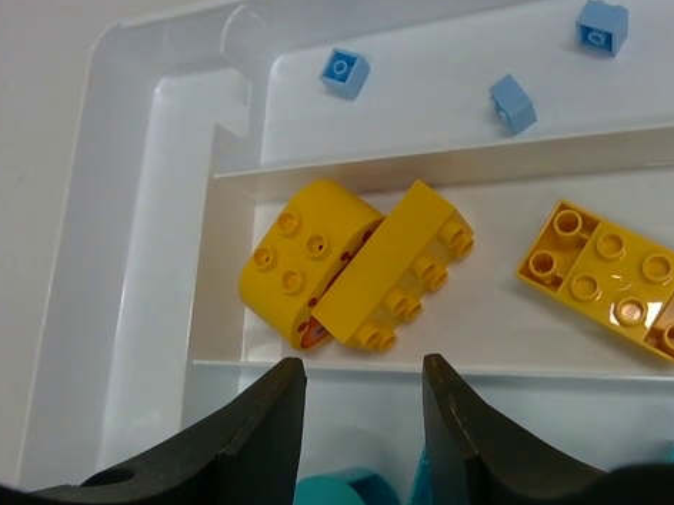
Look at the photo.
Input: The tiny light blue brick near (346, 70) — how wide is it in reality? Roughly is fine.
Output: about 2 cm
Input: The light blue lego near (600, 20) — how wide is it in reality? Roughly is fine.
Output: about 2 cm
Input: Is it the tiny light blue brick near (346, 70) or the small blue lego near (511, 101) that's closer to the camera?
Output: the small blue lego
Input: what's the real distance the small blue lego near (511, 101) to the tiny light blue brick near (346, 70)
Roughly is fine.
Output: about 8 cm
